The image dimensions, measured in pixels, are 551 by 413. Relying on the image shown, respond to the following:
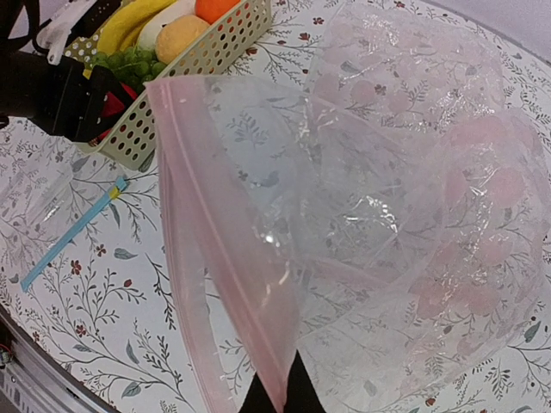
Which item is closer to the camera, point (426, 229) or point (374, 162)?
point (426, 229)

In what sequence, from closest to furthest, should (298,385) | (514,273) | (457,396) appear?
(298,385) → (457,396) → (514,273)

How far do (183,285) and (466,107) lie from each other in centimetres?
39.3

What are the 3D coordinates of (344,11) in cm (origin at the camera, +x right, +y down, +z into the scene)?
(10.0, -28.3, 35.9)

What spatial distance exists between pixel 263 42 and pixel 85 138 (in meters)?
0.257

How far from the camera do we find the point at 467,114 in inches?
11.99

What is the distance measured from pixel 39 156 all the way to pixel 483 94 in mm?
646

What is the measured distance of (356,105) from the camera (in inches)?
12.43

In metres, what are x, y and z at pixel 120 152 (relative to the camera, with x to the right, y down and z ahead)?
(-0.160, -0.053, 0.269)

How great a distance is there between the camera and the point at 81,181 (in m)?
0.321

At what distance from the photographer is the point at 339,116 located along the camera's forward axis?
311mm

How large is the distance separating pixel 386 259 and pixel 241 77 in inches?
10.49

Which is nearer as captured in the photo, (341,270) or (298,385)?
(298,385)

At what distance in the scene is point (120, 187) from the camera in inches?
12.20

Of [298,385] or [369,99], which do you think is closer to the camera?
[298,385]

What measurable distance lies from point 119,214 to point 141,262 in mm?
64

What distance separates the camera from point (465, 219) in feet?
0.898

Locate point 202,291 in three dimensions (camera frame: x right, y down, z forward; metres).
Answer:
(-0.074, 0.086, 0.278)

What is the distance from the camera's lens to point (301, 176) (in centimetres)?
29.7

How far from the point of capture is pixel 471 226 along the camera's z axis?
0.890ft

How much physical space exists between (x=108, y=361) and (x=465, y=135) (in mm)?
495

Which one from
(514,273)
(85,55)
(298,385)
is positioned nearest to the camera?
(298,385)

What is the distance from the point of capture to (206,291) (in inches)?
10.94
